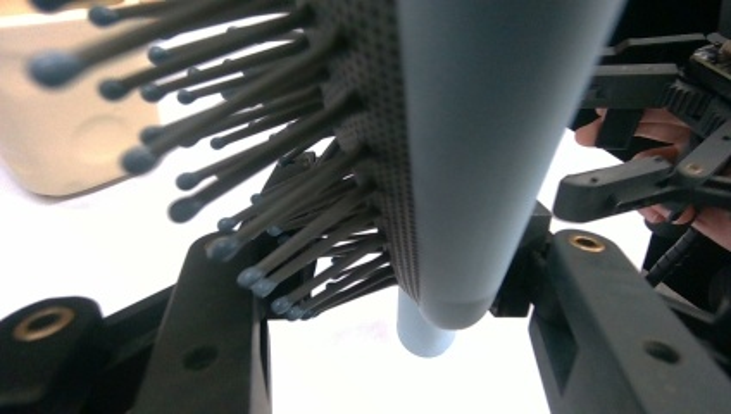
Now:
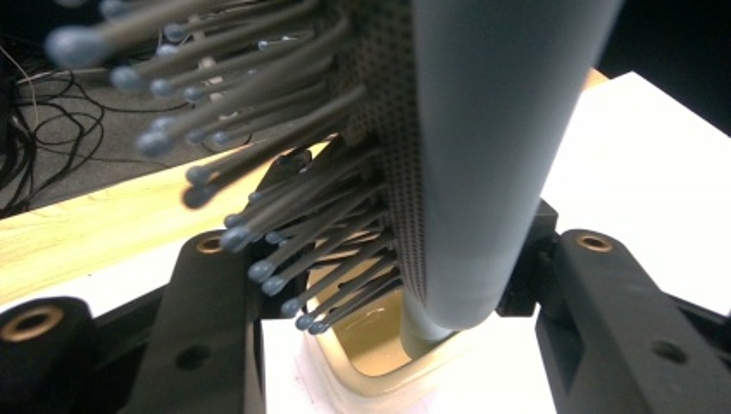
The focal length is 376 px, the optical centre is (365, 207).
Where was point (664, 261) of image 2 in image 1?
hidden
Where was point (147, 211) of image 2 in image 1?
out of view
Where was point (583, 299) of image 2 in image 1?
on the gripper
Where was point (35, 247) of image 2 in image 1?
out of view
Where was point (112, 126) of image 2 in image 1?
out of view
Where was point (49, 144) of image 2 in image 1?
out of view
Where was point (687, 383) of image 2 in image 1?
on the gripper
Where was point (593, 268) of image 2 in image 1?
on the gripper
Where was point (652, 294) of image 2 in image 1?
on the gripper
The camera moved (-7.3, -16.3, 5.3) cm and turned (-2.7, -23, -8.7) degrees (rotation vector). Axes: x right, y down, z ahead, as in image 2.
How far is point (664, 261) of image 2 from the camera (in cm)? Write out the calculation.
Same point in image 1: hidden, so can't triangulate
Estimated depth ~ 30.5 cm
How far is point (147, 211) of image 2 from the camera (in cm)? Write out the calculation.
Same point in image 1: out of view, so can't triangulate
Estimated depth ~ 32.8 cm
